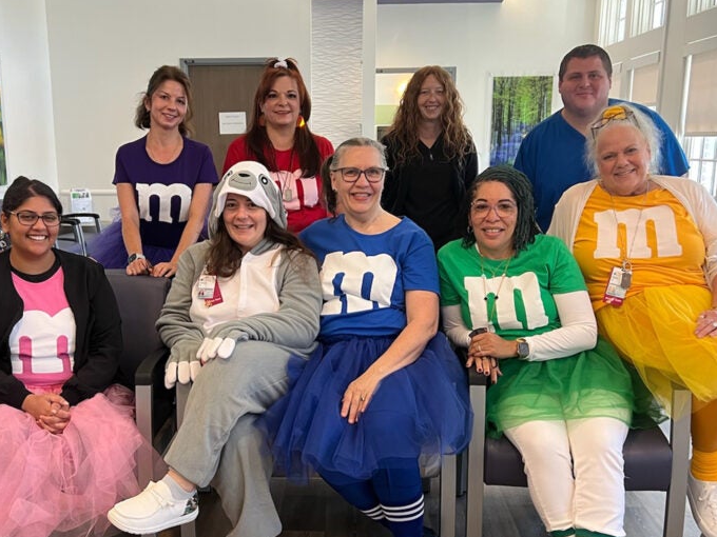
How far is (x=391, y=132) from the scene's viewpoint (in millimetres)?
2904

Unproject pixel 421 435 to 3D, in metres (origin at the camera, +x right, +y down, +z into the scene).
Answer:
(0.18, 0.48, 1.92)

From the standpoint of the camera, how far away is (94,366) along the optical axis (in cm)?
210

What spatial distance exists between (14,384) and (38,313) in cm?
24

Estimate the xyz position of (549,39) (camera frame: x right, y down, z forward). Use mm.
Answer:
(2541, -3071, 9158)

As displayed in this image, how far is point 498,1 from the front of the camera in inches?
352

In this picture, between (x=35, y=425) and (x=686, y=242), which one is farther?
(x=686, y=242)

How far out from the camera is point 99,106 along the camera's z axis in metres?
6.55

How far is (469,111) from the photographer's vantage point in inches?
368

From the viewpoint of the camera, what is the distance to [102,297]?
2153mm

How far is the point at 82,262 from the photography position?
2.16 meters

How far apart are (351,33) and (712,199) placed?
4247 millimetres

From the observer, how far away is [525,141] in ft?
9.75

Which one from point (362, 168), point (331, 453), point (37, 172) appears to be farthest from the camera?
point (37, 172)

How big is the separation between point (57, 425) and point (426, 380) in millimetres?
1129

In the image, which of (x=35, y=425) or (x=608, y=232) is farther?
(x=608, y=232)

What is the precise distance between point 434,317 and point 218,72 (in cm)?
513

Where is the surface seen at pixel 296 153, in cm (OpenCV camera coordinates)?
(-27, -49, 282)

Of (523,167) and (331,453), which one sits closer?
(331,453)

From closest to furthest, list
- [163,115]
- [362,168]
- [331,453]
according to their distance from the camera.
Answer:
1. [331,453]
2. [362,168]
3. [163,115]

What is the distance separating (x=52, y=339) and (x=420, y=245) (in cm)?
126

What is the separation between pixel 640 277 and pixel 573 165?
638 mm

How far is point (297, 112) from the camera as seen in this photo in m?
2.81
